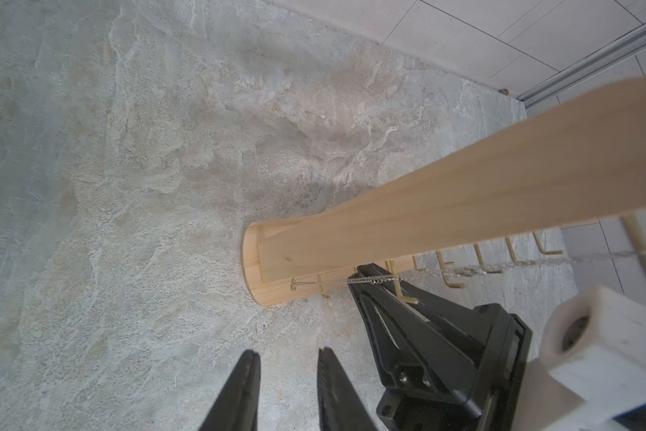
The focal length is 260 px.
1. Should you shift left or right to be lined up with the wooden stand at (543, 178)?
right
